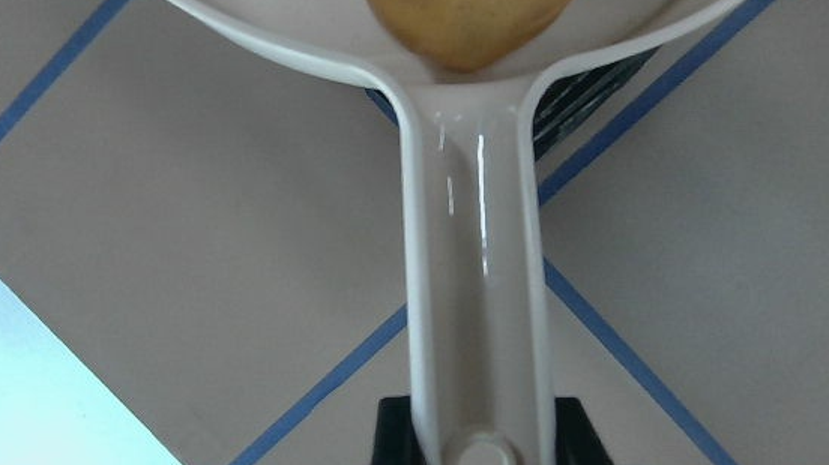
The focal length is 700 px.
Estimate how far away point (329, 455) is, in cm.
39.9
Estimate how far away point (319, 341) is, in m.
0.390
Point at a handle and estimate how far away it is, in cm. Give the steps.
Pixel: (484, 402)
Edges: (409, 325), (545, 315)
Apparent size = sqrt((545 - 409)**2 + (325 - 315)**2) = 136 px
True size ~ 2.8 cm
Depth = focal length * true size / apparent size = 700 * 2.8 / 136 = 14.4 cm
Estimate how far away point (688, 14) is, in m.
0.191
